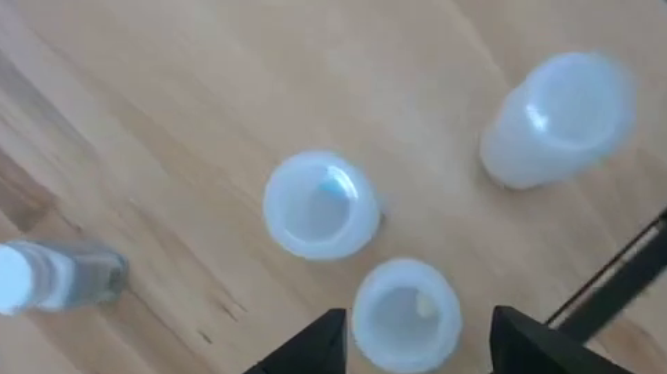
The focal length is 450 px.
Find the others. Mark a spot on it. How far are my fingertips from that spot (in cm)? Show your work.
Where the fingertips would meet: at (421, 327), depth ≈ 10.9 cm
Others: at (321, 204), depth ≈ 13.2 cm
Ahead = object depth − fingertip depth = 13.2 − 10.9 = 2.3 cm
Right of the fingertips ≈ -2.7 cm
Down from the fingertips ≈ -3.2 cm
Distance = √(ahead² + right² + down²) = √(2.3² + (-2.7)² + (-3.2)²) = 4.8 cm
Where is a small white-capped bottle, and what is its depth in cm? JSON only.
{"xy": [32, 276], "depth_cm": 26.4}
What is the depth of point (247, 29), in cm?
18.8
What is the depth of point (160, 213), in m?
0.344
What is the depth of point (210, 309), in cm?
34.5
